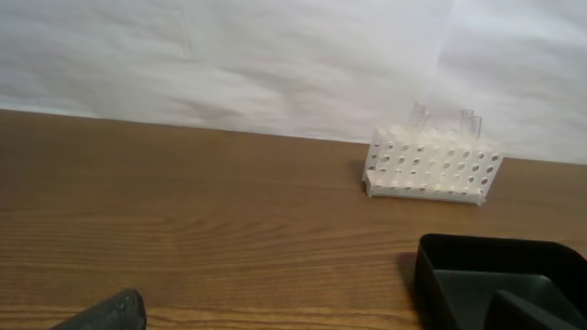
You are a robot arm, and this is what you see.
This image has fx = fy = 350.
How far does the white perforated plastic rack at pixel <429, 165> sit to either side of the jaws? -> 13.6 centimeters to the right.
Along the line the hand is pointing, how far ahead of the fingertips does the white perforated plastic rack at pixel <429, 165> lie? -> ~37.9 centimeters.
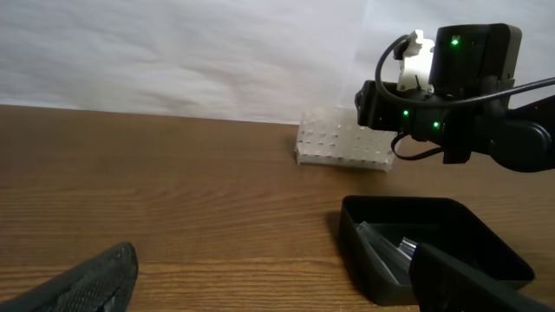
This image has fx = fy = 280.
How far does the white perforated rack at pixel <338, 143> sit to either side of the jaws? -> 9.2 centimeters to the right.
Along the line the hand is pointing, how far ahead of the fingertips does the white perforated rack at pixel <338, 143> lie? -> ~38.5 centimeters.
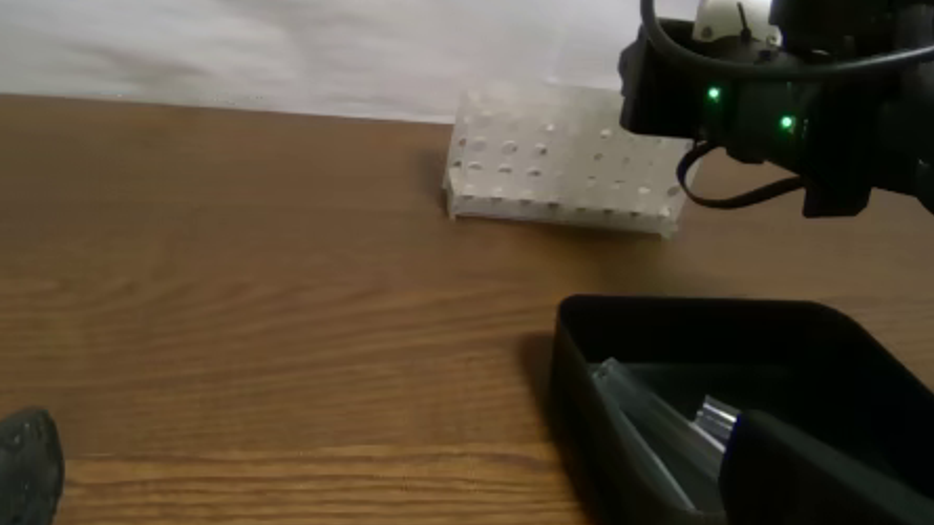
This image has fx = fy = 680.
How far does the white perforated rack at pixel <548, 164> sit to either side of the jaws? -> 9.2 centimeters to the right.
Along the line the hand is pointing, how far ahead of the fingertips does the white perforated rack at pixel <548, 164> lie? -> ~38.6 centimeters.
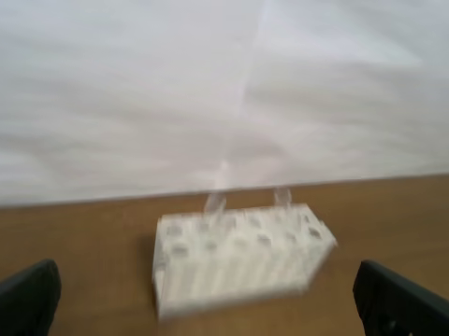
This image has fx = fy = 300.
How far does the white perforated plastic rack at pixel <237, 256> sit to either side of the jaws? -> 2.2 centimeters to the right.
Along the line the hand is pointing, how far ahead of the fingertips does the white perforated plastic rack at pixel <237, 256> lie? -> ~16.4 centimeters.
